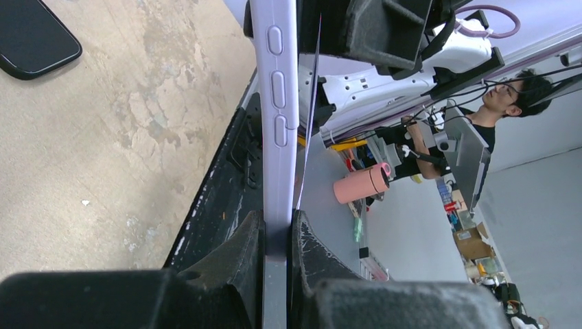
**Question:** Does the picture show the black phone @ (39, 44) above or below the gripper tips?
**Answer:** Above.

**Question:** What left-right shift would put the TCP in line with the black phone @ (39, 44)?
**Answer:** 21.8 cm left.

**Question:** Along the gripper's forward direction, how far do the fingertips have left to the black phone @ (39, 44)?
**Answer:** 17.3 cm.

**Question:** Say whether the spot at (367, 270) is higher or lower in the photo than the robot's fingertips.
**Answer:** Lower.

